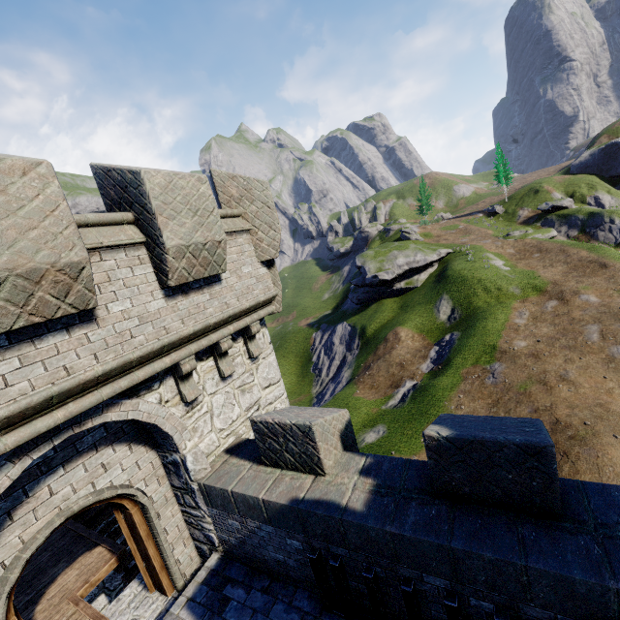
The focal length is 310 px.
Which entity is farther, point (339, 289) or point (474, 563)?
point (339, 289)

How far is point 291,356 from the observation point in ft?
180

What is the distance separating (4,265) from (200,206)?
2.94 m

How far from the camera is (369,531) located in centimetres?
405

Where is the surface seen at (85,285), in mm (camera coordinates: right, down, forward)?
(-2844, -313, 3932)

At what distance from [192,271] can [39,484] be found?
3847 millimetres

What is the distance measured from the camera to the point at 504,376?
2366 cm

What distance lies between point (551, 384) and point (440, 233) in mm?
39579

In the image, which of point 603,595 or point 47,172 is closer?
point 603,595

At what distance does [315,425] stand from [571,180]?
7062cm

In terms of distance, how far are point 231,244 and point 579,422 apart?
22039mm

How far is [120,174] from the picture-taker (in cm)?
486

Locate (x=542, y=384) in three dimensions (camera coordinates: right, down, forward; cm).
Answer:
(1617, 517, 2161)

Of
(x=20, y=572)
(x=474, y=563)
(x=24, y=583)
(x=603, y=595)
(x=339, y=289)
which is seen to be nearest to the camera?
(x=603, y=595)

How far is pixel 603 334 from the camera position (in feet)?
76.6

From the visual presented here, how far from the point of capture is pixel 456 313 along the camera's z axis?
34719 mm

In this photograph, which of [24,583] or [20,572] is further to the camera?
[24,583]

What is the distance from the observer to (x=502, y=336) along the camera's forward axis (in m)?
27.3

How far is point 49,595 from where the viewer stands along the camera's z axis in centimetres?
673

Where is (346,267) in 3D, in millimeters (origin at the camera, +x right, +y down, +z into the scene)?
(8518, -9881, 72688)

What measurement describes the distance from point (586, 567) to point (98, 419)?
19.9ft

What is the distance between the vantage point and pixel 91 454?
202 inches

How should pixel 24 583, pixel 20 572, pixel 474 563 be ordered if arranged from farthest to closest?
pixel 24 583
pixel 20 572
pixel 474 563
